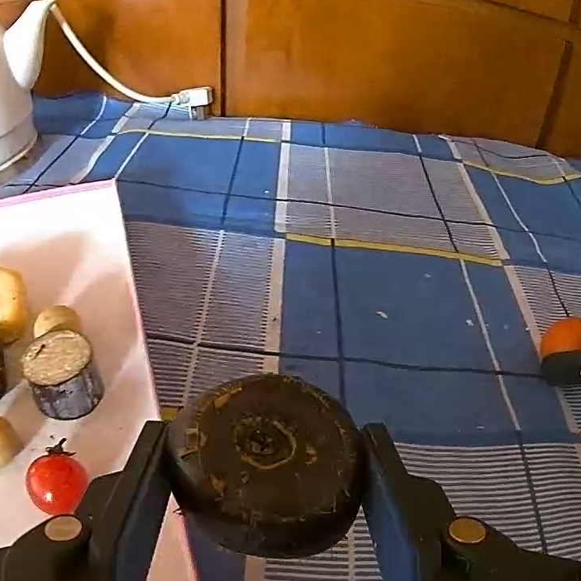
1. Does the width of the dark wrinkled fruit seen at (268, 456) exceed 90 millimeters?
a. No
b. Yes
a.
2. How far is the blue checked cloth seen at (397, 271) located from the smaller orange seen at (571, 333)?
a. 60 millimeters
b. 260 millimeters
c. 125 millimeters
c.
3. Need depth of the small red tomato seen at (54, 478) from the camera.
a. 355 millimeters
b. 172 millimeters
b.
